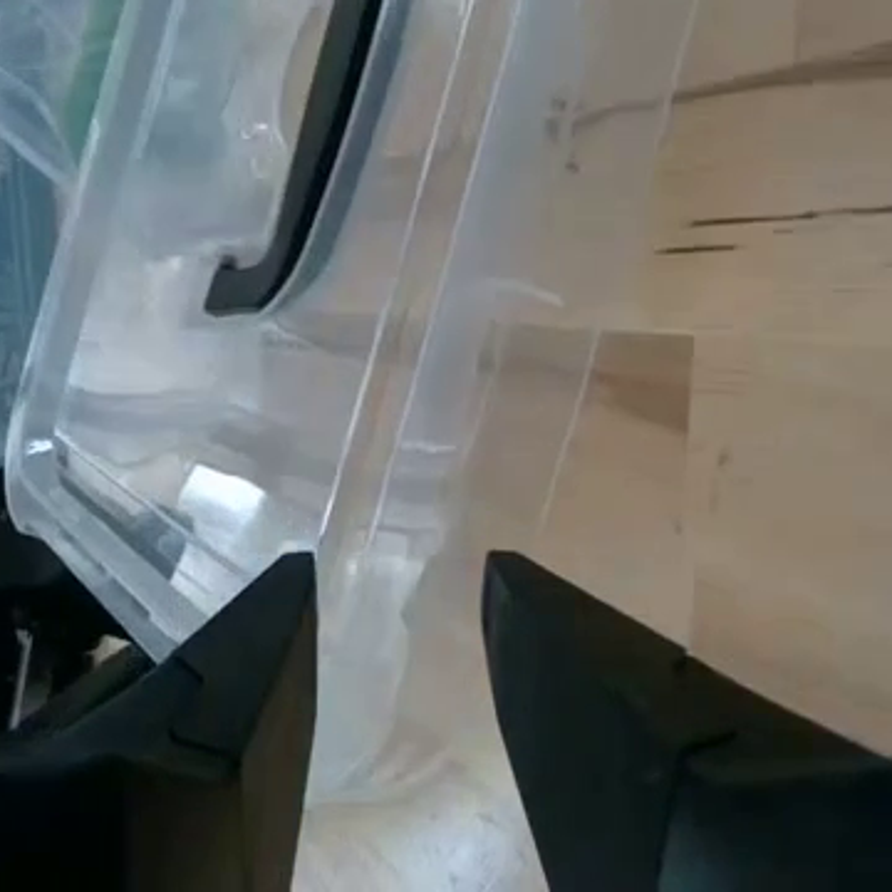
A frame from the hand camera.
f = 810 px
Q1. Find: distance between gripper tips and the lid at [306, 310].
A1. 0.169 m.

